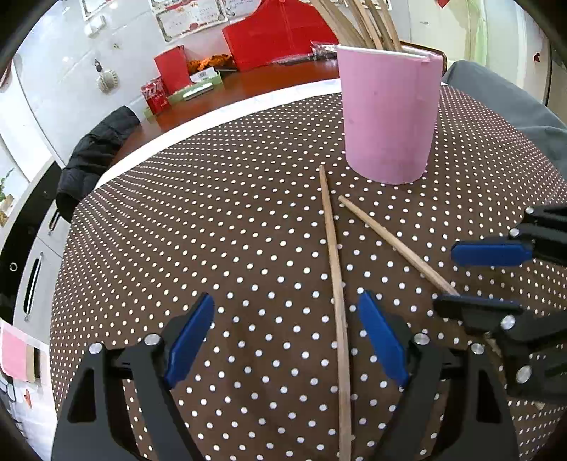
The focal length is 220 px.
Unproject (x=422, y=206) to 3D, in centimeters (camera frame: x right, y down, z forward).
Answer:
(10.7, -2.4, 14.6)

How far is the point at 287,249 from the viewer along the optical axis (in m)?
0.149

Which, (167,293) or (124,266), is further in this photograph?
(124,266)

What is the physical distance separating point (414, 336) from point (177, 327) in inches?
3.79

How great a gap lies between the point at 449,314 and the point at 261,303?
11.3 cm

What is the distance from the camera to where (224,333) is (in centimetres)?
12.3

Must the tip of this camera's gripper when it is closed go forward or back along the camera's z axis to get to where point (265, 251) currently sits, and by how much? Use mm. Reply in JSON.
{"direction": "forward", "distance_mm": 20}

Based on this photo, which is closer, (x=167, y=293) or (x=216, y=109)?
(x=167, y=293)

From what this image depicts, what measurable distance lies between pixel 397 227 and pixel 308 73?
489mm

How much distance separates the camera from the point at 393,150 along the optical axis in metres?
0.139

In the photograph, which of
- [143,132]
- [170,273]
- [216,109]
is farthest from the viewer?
[143,132]

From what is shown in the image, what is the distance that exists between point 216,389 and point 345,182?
0.591 feet

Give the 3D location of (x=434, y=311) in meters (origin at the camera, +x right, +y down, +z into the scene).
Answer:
(0.090, 0.044, 0.104)

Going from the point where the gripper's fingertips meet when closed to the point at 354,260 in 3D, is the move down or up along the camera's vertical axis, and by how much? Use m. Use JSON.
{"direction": "up", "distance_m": 0.020}

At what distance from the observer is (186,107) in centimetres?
44.1

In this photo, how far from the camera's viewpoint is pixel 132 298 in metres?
0.148

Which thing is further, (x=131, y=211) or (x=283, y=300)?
(x=131, y=211)

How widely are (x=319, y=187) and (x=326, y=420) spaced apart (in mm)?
166

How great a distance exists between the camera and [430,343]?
0.206 feet

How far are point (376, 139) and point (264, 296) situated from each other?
13.5cm

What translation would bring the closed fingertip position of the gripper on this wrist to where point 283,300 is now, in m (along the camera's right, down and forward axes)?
(-0.001, 0.004, -0.002)

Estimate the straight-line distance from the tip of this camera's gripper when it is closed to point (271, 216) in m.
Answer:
0.064

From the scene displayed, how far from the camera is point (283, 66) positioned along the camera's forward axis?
0.532 metres

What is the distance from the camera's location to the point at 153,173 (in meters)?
0.258

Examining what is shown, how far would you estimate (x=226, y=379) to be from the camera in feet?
0.346

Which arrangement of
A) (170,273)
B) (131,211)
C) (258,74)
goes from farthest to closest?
(258,74), (131,211), (170,273)

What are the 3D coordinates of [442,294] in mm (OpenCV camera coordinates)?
(98, 35, 108)
